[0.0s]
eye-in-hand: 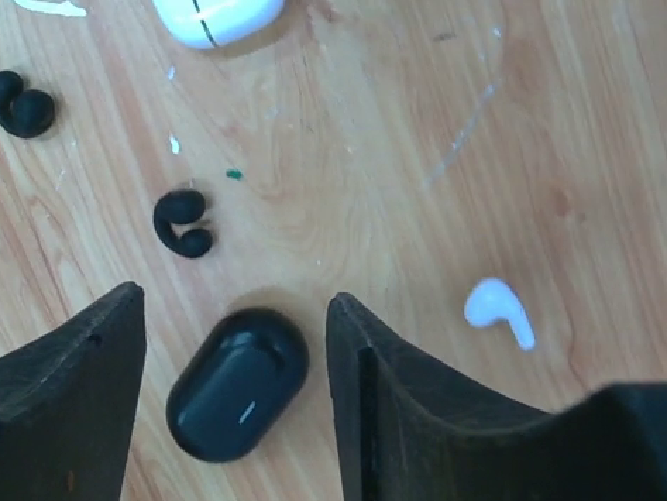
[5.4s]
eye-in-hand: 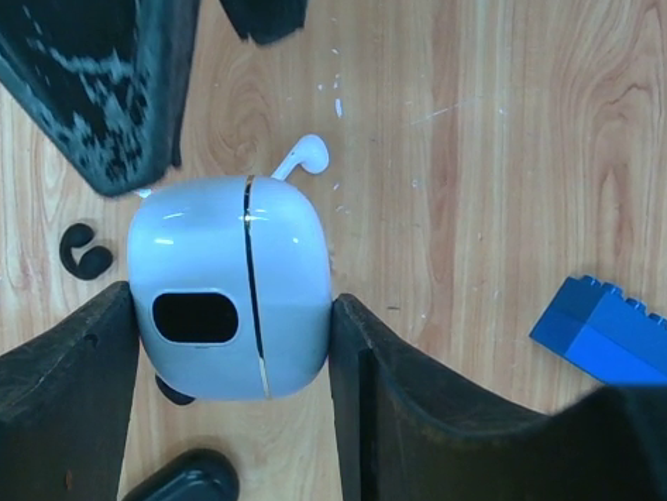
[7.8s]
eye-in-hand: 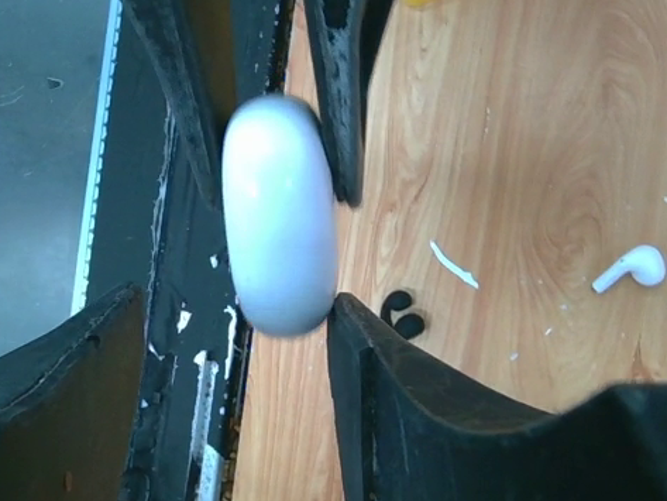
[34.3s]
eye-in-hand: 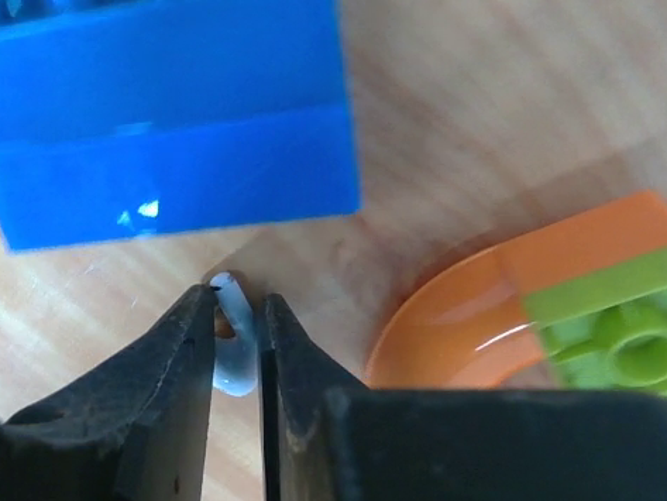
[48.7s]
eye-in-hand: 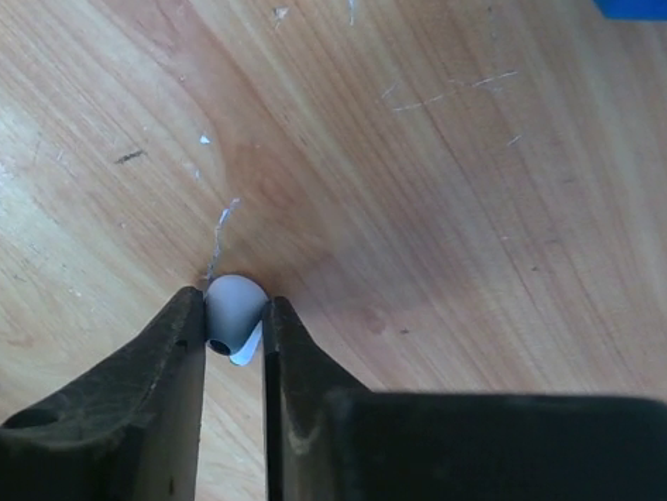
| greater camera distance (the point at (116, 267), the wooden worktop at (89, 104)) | The point at (116, 267) |
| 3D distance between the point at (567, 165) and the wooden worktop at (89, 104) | 9.4 centimetres |
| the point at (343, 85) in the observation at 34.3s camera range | 9.1 centimetres |
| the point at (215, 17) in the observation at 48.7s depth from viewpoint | 10.2 centimetres |
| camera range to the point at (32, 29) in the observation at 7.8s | 42.0 centimetres |
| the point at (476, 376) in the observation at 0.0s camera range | 24.0 centimetres |
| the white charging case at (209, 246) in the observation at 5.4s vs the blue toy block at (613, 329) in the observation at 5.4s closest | The white charging case |
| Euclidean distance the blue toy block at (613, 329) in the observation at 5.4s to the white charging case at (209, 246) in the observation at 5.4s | 25.3 centimetres |
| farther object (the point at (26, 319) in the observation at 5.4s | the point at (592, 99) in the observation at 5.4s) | The point at (592, 99) in the observation at 5.4s |
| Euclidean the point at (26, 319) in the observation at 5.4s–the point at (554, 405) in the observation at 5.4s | 28.3 centimetres |
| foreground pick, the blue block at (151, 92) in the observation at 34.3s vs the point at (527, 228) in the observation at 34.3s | The blue block at (151, 92) in the observation at 34.3s |
